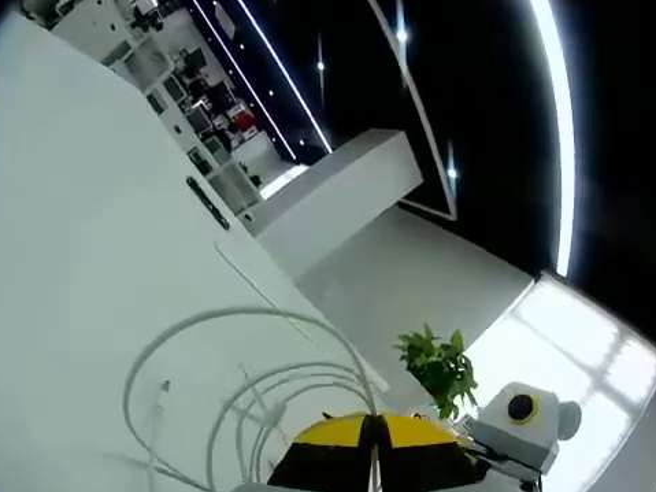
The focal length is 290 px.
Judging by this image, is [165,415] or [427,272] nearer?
[165,415]

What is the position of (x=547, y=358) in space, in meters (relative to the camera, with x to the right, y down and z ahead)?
(1.742, 0.868, 1.691)

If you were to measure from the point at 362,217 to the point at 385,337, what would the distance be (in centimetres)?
124.7

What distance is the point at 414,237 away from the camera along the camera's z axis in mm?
3346

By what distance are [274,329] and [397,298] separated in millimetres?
2579

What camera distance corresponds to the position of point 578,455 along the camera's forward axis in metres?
1.010

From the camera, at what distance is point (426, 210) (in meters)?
3.435

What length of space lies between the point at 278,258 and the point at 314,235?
0.418 metres

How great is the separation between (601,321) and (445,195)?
207.4 cm

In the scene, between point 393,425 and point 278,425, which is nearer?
point 393,425

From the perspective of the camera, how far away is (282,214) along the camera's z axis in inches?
105.50

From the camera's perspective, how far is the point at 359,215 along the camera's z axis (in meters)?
2.979

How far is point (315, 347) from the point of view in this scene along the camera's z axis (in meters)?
0.547

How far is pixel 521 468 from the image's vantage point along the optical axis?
126 mm

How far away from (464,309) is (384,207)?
135.5 centimetres

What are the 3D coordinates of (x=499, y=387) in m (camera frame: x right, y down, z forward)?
(1.315, 1.083, 1.759)

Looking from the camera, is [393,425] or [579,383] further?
[579,383]

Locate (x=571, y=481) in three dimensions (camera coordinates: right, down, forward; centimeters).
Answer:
(161.2, 157.5, 89.9)

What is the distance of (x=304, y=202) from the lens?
2.716 metres

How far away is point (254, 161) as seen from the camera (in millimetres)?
5075

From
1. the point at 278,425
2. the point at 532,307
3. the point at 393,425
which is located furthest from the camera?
the point at 532,307

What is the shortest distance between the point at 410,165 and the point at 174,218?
9.733 feet

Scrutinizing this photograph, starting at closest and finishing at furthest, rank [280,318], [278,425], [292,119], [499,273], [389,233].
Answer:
1. [278,425]
2. [280,318]
3. [499,273]
4. [389,233]
5. [292,119]
